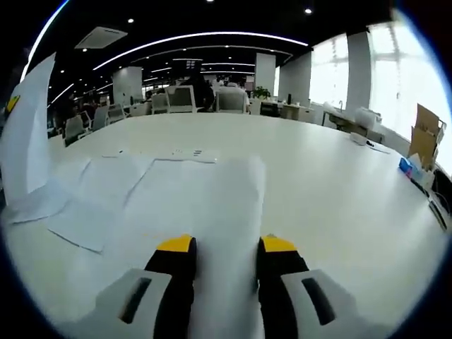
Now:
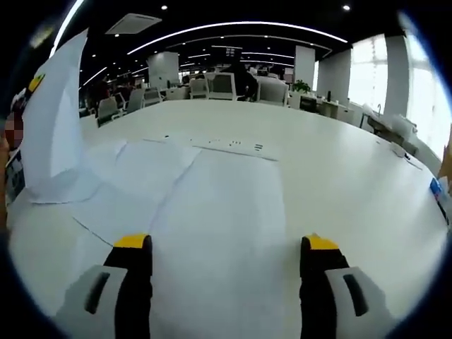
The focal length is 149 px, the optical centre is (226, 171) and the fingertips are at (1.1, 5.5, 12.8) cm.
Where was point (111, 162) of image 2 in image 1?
[76, 178]
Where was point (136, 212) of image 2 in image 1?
[96, 219]
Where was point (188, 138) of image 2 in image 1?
[139, 151]
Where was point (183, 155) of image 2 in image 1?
[137, 166]
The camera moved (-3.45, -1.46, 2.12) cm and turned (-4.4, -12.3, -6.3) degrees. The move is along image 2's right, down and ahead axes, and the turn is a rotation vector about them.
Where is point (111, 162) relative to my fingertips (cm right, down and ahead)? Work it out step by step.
In image 1: (76, 178)
Lens distortion: too large to triangulate
Depth by eye ≈ 22.6 cm
Right of the camera ≈ -22.2 cm
Down from the camera ≈ -1.9 cm
Offset = (right, down, depth) - fingertips = (-22.2, -1.9, 22.6) - (1.1, 5.5, 12.8) = (-23.3, -7.4, 9.8) cm
Between the fingers? no
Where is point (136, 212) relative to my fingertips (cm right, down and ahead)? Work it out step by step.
In image 1: (96, 219)
Lens distortion: too large to triangulate
Depth by eye ≈ 13.6 cm
Right of the camera ≈ -9.7 cm
Down from the camera ≈ 4.5 cm
Offset = (right, down, depth) - fingertips = (-9.7, 4.5, 13.6) - (1.1, 5.5, 12.8) = (-10.8, -1.0, 0.8) cm
Between the fingers? no
